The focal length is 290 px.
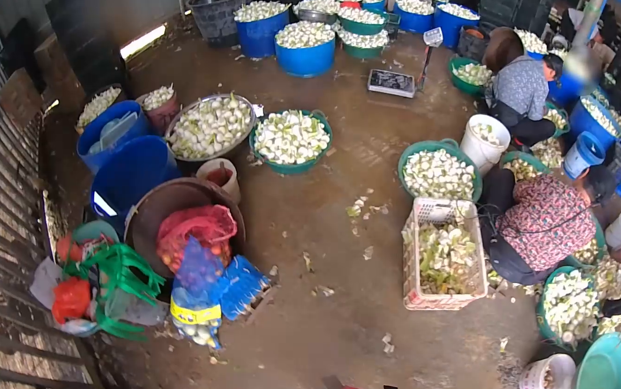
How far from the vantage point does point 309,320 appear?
4.229 feet

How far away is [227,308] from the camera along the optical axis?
3.978 ft

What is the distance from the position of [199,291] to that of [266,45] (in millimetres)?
2271

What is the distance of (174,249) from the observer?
1.225 metres

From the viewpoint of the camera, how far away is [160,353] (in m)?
1.239

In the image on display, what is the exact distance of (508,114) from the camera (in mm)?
1543

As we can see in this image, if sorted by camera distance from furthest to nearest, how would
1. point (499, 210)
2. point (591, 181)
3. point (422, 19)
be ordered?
point (422, 19) > point (499, 210) > point (591, 181)

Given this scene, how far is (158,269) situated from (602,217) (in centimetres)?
301.4

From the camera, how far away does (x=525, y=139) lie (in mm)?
1644

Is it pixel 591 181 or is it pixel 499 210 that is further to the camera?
pixel 499 210

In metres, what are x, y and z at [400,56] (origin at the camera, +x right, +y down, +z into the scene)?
(0.979, -1.591, 2.877)

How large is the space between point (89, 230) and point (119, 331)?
1.666 feet

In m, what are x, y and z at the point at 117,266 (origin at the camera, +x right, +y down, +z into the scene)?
(-0.795, 0.273, 0.944)

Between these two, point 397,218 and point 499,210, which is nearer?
point 499,210

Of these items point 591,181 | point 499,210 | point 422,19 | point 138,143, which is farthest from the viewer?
point 422,19

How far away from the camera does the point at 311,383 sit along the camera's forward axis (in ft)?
3.680

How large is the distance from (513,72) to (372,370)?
202.0 cm

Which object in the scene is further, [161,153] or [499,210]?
[161,153]

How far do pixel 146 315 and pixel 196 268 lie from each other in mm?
444

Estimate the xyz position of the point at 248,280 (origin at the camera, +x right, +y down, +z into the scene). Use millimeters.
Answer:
(-283, 375, 1208)

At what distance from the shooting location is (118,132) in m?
1.635

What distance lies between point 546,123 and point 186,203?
7.878 ft

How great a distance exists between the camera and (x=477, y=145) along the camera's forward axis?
149.3cm
